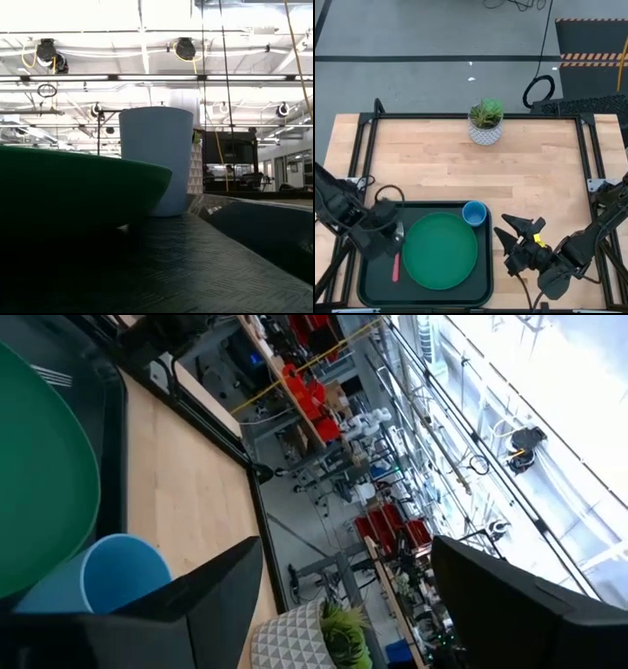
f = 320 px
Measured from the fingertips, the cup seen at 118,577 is 236 millimeters away.
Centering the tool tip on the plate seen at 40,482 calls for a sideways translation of 262 millimeters left.
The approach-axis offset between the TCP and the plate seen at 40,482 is 176 millimeters.
